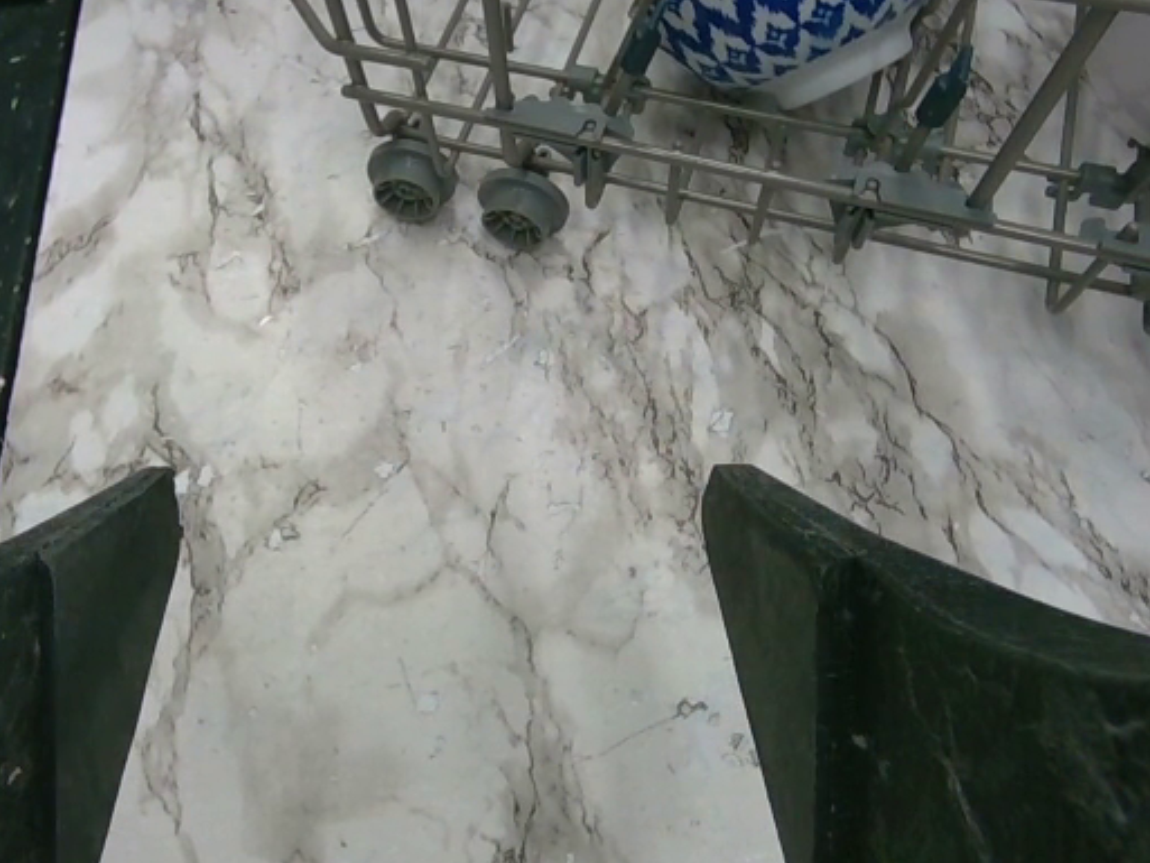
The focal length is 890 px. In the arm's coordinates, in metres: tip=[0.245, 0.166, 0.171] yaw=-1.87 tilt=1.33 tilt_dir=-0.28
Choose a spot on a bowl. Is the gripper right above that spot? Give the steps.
Bowl: at (749, 21)
Where the gripper would land: (497, 639)
Gap right in the picture ~ 0.089 m
Gap up in the picture ~ 0.175 m
Picture right, in the arm's axes = (cos(yaw), sin(yaw)) = (cos(-1.87), sin(-1.87)) = (-0.295, -0.956)
Picture up, in the arm's axes = (-sin(yaw), cos(yaw)) = (0.956, -0.295)
Move = gap right * picture right + gap up * picture up = 0.089 * (-0.295, -0.956) + 0.175 * (0.956, -0.295) = (0.141, -0.137) m
New position = tip + move = (0.245, 0.166) + (0.141, -0.137) = (0.386, 0.029) m
Length of the move = sqrt(0.141**2 + (-0.137)**2) = 0.197 m
Lined up (within 0.02 m)? 0.197 >= 0.02, so no
